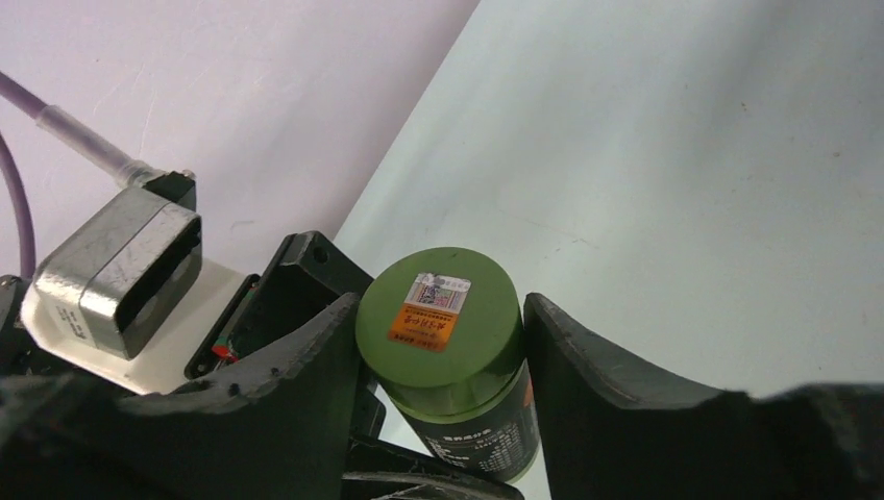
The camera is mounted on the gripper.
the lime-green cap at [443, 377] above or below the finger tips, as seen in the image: below
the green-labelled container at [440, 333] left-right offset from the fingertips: left by 0.1cm
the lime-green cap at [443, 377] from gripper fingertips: 3.8cm
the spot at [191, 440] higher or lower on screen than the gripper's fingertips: lower
